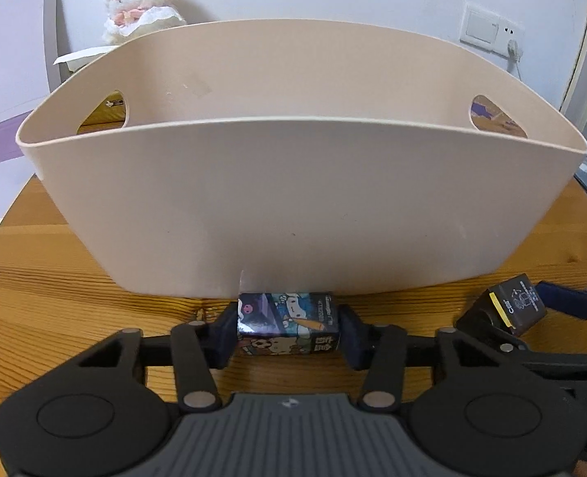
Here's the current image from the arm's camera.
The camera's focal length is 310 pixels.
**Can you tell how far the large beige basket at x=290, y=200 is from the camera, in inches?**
4.0in

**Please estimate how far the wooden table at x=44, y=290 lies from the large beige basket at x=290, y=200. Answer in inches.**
7.8in

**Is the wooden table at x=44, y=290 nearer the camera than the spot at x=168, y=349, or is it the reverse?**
The spot at x=168, y=349

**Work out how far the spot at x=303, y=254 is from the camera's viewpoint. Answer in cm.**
12.7cm

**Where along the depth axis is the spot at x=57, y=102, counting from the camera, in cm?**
11.5cm

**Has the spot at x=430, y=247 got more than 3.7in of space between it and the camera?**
Yes

